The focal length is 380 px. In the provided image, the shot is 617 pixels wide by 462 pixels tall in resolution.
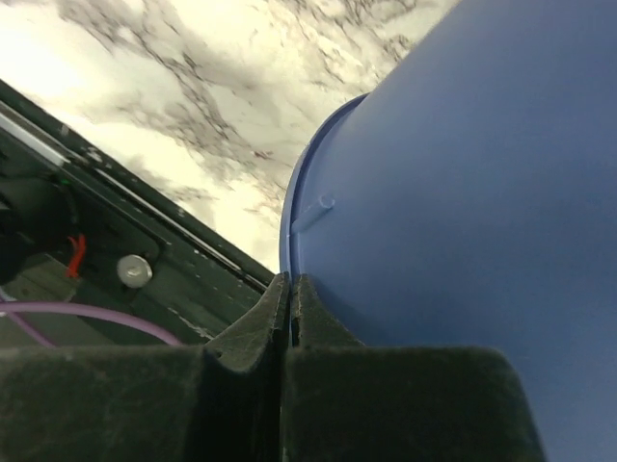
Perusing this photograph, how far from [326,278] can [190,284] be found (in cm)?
22.8

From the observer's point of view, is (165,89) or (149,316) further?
(149,316)

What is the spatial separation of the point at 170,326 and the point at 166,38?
0.24 metres

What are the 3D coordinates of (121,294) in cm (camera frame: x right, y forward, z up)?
(-16.9, 33.5, -5.4)

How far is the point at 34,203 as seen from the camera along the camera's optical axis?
276 millimetres

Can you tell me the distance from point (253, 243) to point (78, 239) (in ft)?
0.50

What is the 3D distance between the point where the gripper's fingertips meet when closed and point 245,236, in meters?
0.17

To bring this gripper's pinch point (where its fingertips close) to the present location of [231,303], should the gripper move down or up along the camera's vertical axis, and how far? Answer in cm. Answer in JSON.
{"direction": "down", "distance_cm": 4.2}

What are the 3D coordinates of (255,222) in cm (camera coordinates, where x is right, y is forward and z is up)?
(-4.6, 31.2, 0.9)

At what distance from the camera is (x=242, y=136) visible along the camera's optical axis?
29.6 cm

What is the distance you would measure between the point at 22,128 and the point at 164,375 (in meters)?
0.38

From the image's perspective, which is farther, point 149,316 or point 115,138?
point 149,316

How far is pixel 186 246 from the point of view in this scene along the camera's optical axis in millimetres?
324

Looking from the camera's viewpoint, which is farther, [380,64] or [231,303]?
[231,303]

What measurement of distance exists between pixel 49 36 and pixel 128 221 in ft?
0.51

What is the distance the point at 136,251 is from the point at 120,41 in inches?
6.58

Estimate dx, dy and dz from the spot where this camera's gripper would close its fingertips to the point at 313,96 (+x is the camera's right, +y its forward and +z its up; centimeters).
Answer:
(0.8, 13.5, 12.3)

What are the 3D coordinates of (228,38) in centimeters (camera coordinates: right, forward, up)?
(-6.2, 27.9, 14.6)

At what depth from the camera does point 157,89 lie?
0.29 metres

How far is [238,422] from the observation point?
5.5cm

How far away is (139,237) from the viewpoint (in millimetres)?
319

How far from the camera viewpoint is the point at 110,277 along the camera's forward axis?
0.33 m

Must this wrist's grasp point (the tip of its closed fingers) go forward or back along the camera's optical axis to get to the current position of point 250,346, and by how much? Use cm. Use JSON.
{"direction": "back", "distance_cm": 7.0}

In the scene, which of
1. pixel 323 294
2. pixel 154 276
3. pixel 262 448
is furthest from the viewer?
pixel 154 276

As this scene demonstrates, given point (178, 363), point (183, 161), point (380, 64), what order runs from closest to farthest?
1. point (178, 363)
2. point (380, 64)
3. point (183, 161)

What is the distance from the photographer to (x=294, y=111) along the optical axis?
288mm

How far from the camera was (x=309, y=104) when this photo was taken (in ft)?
0.94
